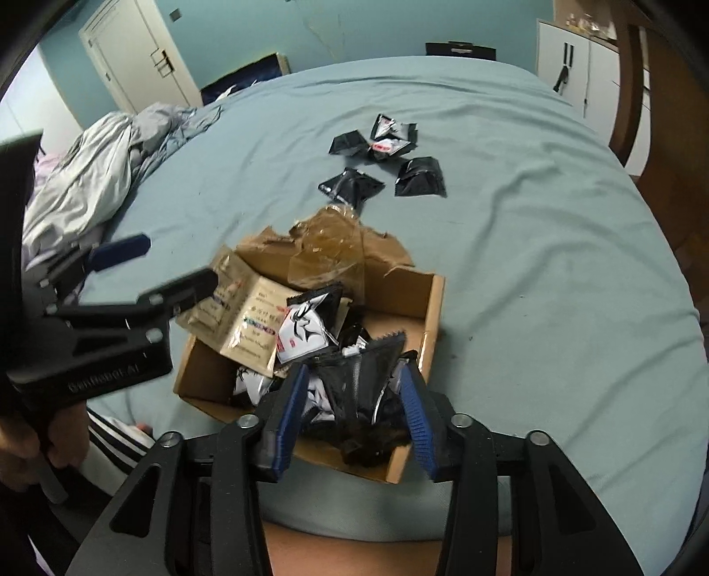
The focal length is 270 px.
The camera is separated from the black pyramid packet at (x=368, y=377) by 10.8 centimetres.
Looking at the spot at pixel (x=329, y=304) and the spot at pixel (x=205, y=211), the camera sits closer to the spot at pixel (x=329, y=304).
Of the pair the spot at pixel (x=291, y=509) and the spot at pixel (x=540, y=273), the one farther out is the spot at pixel (x=540, y=273).
In camera coordinates, the spot at pixel (x=572, y=401) has a depth of 15.6 centimetres.
The distance between the camera and the spot at pixel (x=325, y=484) comes out to 17.6 centimetres.
The direct distance between the spot at pixel (x=291, y=509) and the black pyramid packet at (x=368, y=377) works out to 16.2 centimetres.
The depth of the spot at pixel (x=137, y=291) is 31.6 centimetres.
